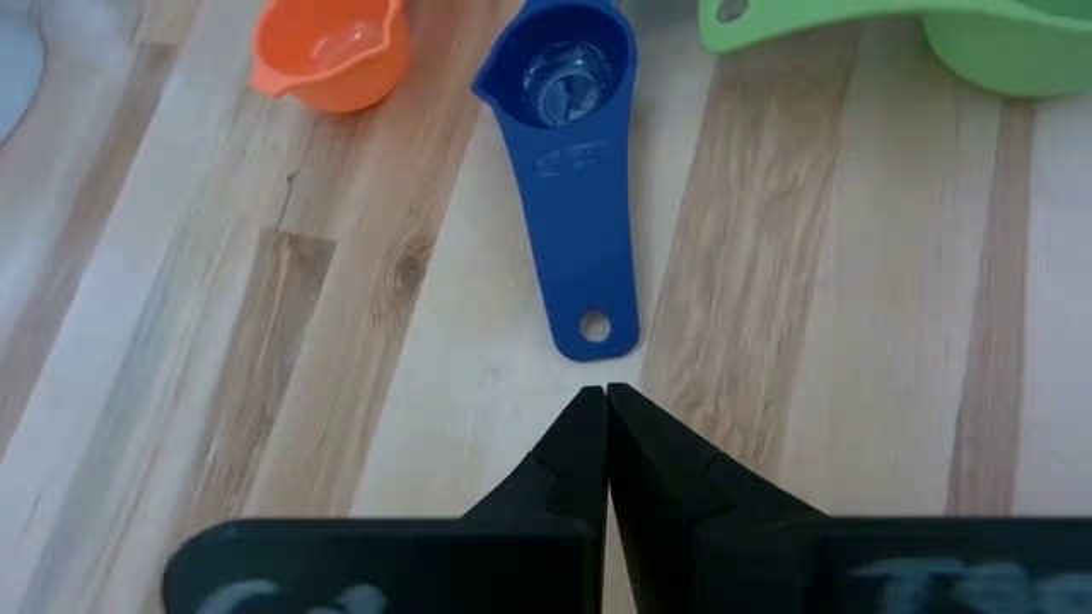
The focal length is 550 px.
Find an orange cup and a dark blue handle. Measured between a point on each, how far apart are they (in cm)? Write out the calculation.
Orange cup: pixel (331, 43), depth ≈ 23.3 cm
Dark blue handle: pixel (555, 77), depth ≈ 20.5 cm
Difference across the image ≈ 9.9 cm
Depth difference = 23.3 - 20.5 = 2.8 cm
Distance = sqrt(difference across the image^2 + depth difference^2) = sqrt(9.9^2 + 2.8^2) = 10.3 cm
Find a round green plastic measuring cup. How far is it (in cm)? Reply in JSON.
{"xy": [1014, 43], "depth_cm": 14.9}
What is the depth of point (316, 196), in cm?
23.4
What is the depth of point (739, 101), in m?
0.194
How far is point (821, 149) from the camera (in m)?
0.182
